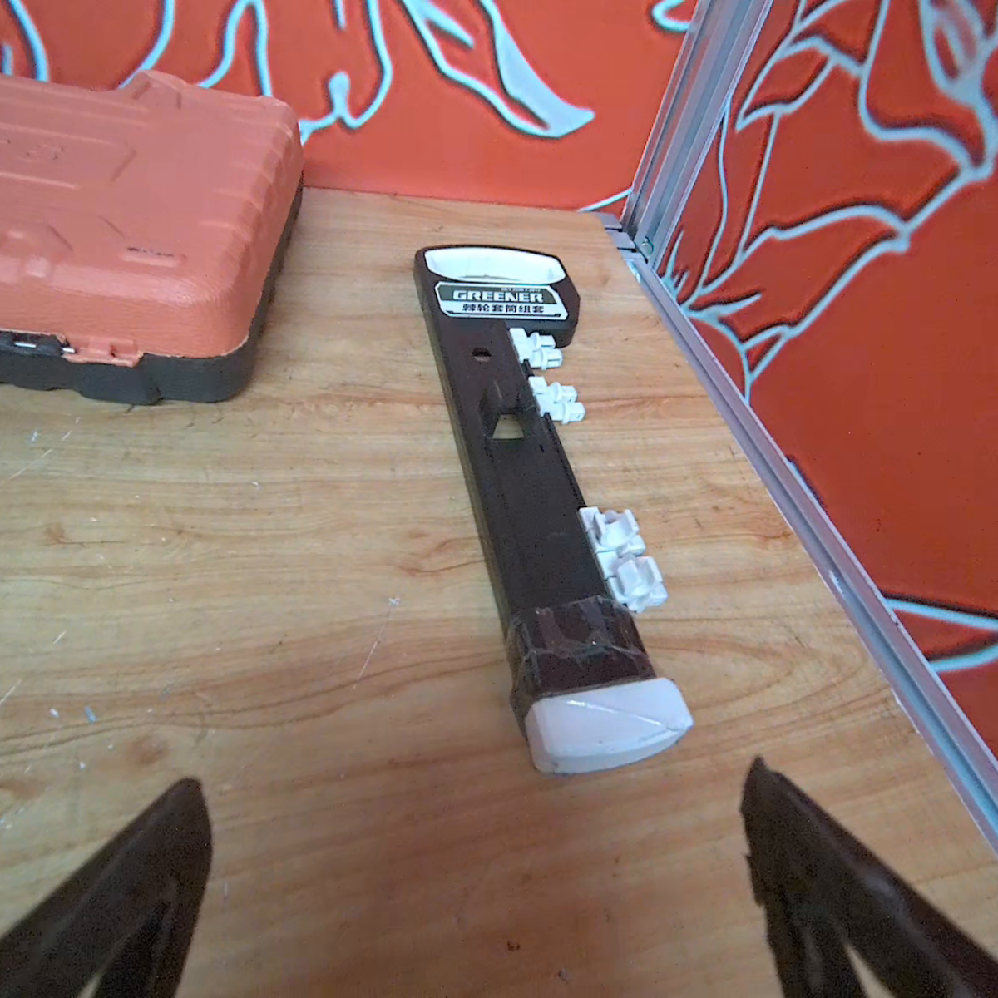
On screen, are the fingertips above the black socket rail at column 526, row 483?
No.
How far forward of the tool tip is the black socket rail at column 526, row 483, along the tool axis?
Roughly 5.7 in.
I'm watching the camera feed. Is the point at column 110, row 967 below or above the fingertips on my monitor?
Below.
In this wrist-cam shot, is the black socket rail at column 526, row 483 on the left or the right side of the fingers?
Right.
